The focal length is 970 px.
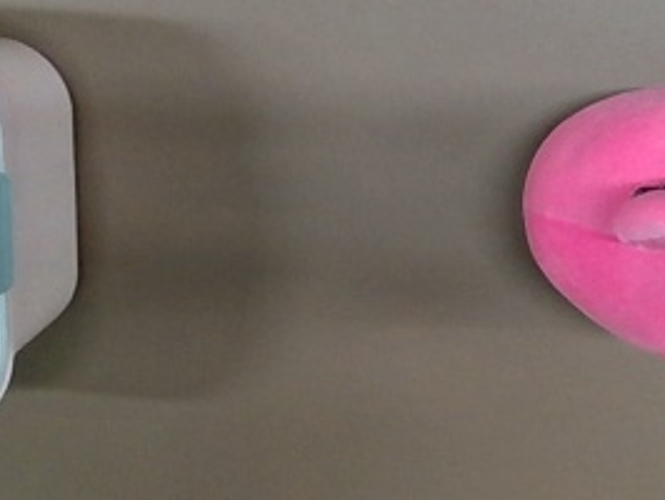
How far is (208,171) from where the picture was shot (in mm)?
662

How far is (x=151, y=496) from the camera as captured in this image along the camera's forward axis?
29.25 inches

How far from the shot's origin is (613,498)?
2.151 ft

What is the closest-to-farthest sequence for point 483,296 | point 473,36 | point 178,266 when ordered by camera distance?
point 473,36 → point 483,296 → point 178,266

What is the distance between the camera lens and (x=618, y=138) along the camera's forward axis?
0.49 m

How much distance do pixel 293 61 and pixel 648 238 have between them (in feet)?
0.95

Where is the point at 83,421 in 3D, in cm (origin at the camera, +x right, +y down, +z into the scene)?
(-17.5, 12.3, 73.9)

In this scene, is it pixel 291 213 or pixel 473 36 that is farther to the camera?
pixel 291 213

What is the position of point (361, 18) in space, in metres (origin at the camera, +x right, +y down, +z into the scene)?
(0.019, -0.145, 0.610)

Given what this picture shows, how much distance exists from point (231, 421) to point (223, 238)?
0.13m

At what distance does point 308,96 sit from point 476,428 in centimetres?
25.2

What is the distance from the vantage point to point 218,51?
2.095ft

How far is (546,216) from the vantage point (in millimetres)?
526

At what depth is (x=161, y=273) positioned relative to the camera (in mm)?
692

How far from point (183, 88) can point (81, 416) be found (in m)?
0.25

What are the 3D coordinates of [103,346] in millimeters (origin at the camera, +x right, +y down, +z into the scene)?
(-157, 67, 718)

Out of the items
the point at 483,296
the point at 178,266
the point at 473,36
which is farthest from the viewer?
the point at 178,266

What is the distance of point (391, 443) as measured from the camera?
68.5 cm

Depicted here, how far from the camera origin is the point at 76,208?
692 mm

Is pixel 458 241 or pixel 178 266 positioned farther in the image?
pixel 178 266

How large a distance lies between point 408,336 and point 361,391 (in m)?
0.05

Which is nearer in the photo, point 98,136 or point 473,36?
point 473,36

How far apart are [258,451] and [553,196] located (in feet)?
1.01
